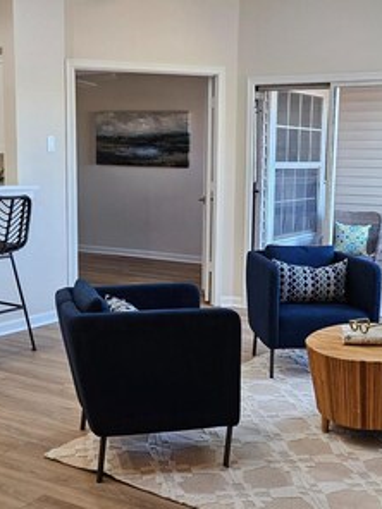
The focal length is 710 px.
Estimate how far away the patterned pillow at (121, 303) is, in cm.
321.0
